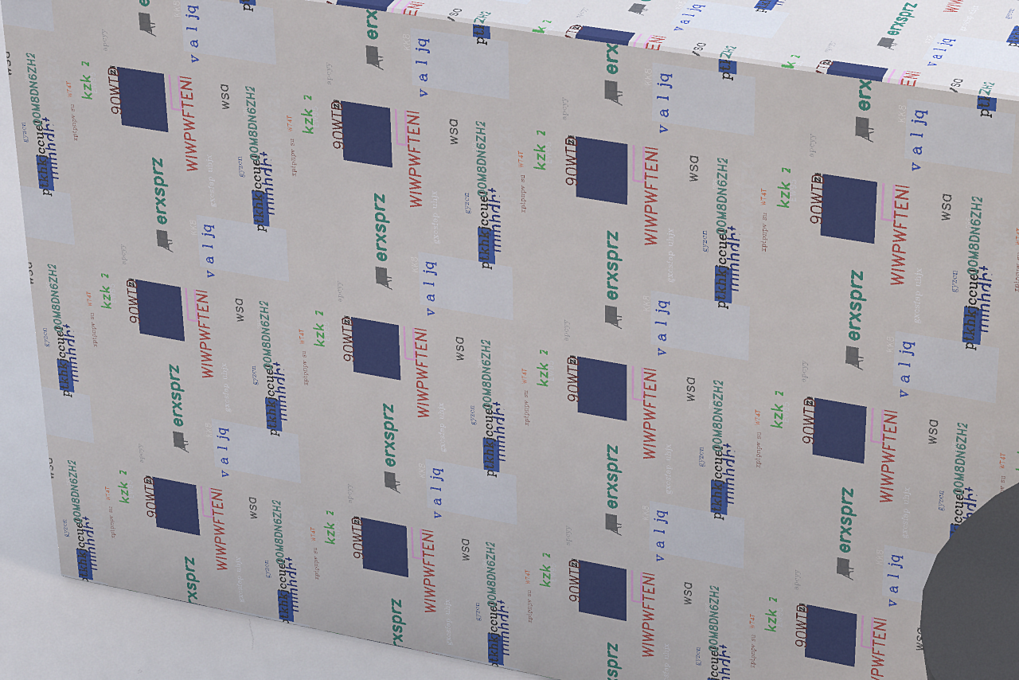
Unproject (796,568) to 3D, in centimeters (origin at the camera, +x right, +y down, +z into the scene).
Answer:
(7.0, 5.6, 78.3)

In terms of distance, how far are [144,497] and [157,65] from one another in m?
0.13

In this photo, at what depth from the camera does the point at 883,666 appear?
0.79m

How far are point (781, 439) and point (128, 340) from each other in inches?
6.88

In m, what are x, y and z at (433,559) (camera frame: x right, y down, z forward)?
(-0.020, 0.057, 0.823)

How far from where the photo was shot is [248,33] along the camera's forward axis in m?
0.76

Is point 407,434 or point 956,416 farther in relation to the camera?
point 407,434

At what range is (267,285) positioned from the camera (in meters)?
0.80

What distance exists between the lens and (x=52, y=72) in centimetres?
79.1

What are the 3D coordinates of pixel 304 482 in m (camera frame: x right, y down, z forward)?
(-0.053, 0.037, 0.826)

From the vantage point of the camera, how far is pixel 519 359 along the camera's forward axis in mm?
782

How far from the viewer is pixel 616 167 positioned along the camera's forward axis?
0.75 m

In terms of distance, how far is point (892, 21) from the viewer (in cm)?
73.6

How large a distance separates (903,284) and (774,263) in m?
0.03

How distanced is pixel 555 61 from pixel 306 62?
0.06 m

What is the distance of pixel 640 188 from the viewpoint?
0.75 meters

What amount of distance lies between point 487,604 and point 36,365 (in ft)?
0.69

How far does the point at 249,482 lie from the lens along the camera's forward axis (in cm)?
83.2

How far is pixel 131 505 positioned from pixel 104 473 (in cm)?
1.1
